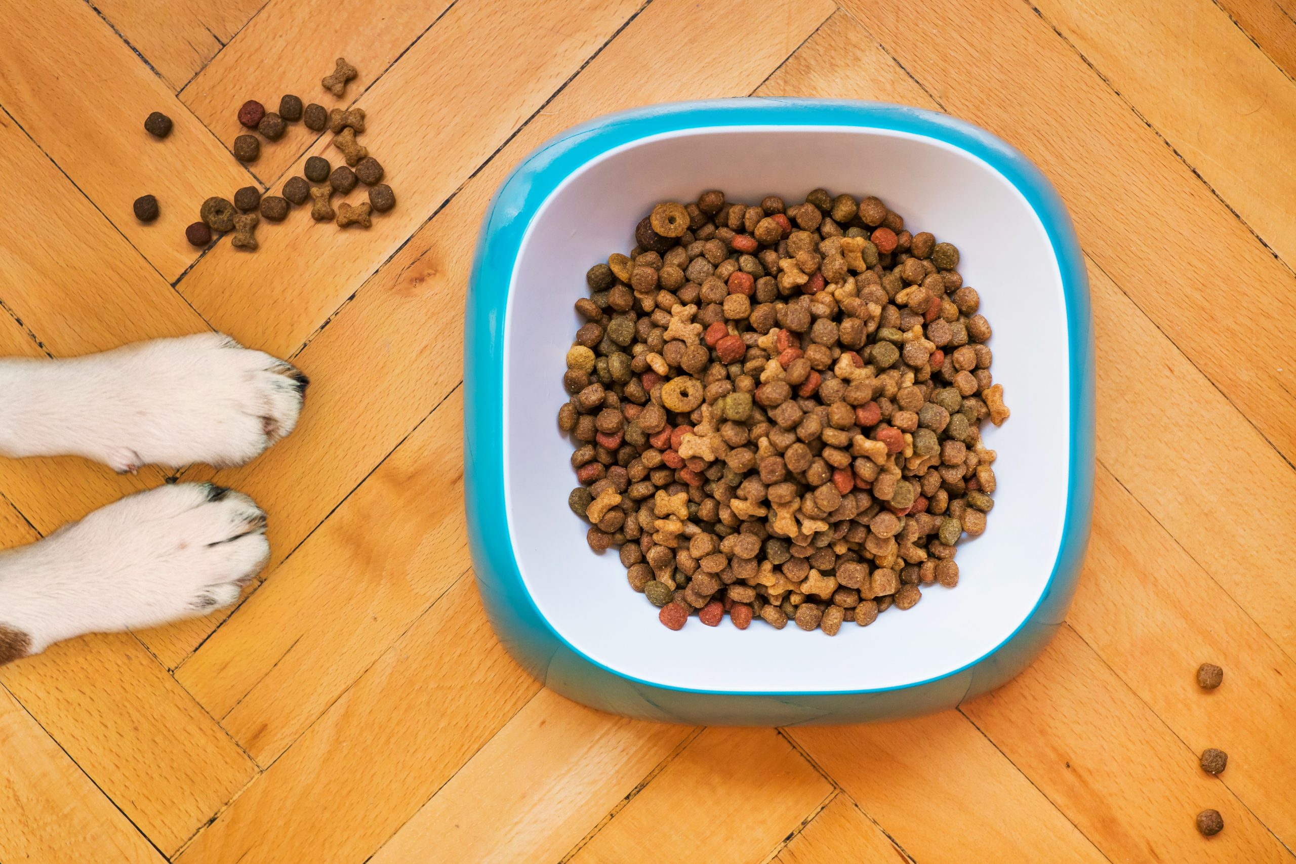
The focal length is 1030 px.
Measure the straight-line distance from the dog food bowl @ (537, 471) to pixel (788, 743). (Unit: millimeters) 144 mm
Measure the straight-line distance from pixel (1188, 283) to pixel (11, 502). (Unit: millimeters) 455 mm
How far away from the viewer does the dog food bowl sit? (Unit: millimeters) 354 mm
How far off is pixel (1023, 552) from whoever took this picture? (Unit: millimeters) 349 mm
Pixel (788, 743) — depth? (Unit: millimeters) 392 mm
